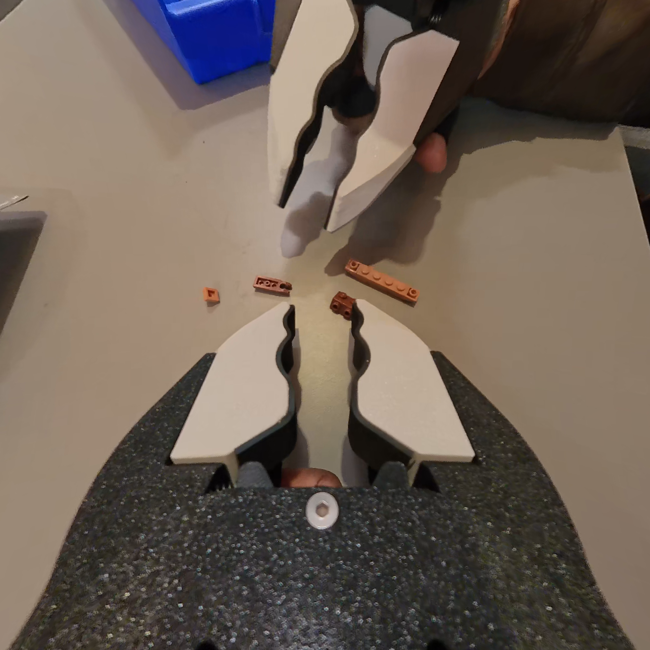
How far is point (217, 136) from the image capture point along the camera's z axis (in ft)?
0.706

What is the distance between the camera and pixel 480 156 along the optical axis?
216 millimetres

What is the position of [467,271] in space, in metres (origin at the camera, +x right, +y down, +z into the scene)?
(0.094, -0.035, 0.179)

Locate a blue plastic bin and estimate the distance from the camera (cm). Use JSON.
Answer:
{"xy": [211, 38], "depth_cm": 20.1}

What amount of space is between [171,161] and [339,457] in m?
0.235

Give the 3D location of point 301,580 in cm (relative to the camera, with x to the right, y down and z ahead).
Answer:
(-0.4, 3.9, 4.2)

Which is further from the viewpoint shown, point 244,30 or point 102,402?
point 244,30

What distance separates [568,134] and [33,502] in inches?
16.91

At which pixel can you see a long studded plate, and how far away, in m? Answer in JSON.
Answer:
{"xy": [382, 281], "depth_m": 0.168}

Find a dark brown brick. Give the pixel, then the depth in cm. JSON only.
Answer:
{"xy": [342, 304], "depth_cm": 16.2}

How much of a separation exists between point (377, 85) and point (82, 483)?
23.2 cm

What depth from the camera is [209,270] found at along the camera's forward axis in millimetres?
174

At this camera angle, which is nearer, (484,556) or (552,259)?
(484,556)

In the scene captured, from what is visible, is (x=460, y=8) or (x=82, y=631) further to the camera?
(x=460, y=8)

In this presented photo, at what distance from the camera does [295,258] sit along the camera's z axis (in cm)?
17.9

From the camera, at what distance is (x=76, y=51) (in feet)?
0.806

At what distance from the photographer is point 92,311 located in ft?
0.531

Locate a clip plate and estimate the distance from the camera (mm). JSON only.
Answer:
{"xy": [271, 283], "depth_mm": 168}

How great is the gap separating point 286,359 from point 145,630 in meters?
0.072

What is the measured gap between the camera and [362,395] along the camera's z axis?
0.078 m

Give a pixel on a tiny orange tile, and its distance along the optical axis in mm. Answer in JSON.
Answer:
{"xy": [211, 295], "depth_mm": 166}

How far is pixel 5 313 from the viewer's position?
160mm
